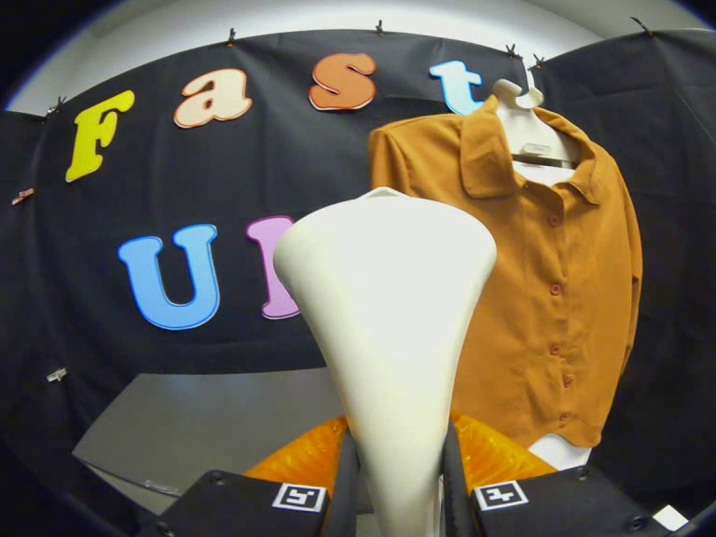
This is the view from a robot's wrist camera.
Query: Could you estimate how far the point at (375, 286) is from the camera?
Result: 0.109 meters
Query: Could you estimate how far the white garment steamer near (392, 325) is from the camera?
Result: 0.105 meters
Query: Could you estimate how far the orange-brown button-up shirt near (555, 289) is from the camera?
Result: 0.311 meters
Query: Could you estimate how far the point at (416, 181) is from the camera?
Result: 0.295 meters
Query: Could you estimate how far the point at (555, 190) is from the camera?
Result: 0.285 meters
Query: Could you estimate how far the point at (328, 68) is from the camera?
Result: 0.725 meters
